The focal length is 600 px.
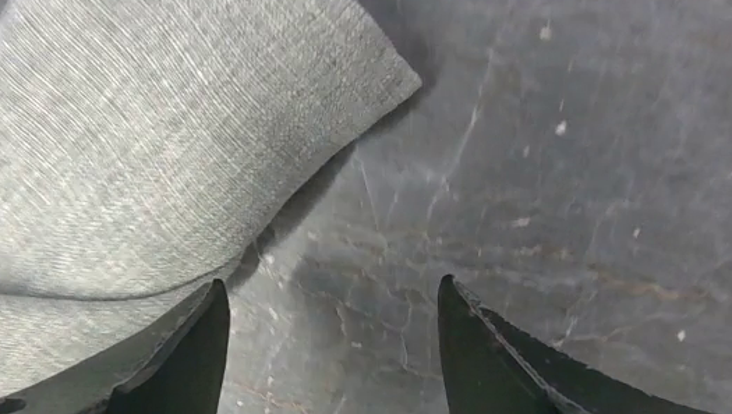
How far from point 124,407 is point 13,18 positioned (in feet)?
0.445

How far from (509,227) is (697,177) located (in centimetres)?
4.9

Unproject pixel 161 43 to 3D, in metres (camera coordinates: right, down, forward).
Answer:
(-0.055, -0.044, 0.161)

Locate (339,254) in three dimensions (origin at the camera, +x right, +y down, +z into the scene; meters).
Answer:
(-0.008, 0.014, 0.176)

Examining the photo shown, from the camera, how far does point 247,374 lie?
0.591 feet

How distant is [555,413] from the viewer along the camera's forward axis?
0.073 metres

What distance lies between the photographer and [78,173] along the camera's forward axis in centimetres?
16.7

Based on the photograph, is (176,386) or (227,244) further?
(227,244)

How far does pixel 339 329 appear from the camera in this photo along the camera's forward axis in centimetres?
17.5

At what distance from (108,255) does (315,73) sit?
76 millimetres

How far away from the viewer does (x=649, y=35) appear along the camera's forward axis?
0.162m

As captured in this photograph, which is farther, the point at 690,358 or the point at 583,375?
the point at 690,358

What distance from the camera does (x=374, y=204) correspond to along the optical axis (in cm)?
17.4

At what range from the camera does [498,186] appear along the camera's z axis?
168mm

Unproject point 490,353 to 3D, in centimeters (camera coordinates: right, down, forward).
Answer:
(2.0, 2.4, 9.8)

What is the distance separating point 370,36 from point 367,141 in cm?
3.2

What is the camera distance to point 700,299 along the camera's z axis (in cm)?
15.9

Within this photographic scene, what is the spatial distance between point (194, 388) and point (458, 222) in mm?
88

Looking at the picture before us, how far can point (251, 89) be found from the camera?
6.26 inches

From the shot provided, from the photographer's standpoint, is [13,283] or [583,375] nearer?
[583,375]

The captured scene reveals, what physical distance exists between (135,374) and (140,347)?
1.3 centimetres
